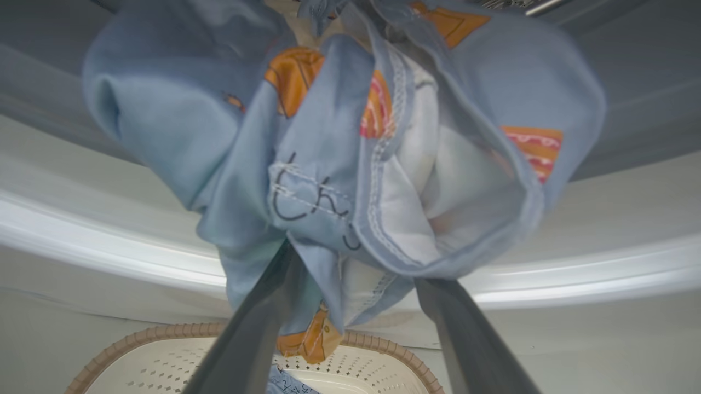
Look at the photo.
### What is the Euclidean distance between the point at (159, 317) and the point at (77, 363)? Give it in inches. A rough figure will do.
About 3 in

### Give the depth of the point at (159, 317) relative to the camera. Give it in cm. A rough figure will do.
About 28 cm

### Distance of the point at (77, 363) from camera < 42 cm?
Yep

